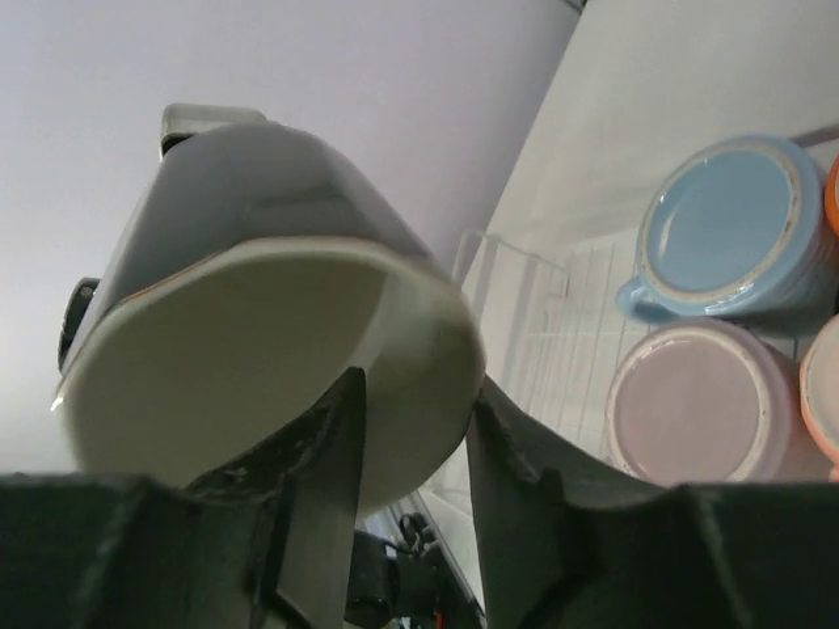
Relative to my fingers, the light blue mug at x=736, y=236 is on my right.
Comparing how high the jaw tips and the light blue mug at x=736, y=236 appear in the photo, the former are lower.
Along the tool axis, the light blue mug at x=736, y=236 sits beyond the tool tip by 11 cm.
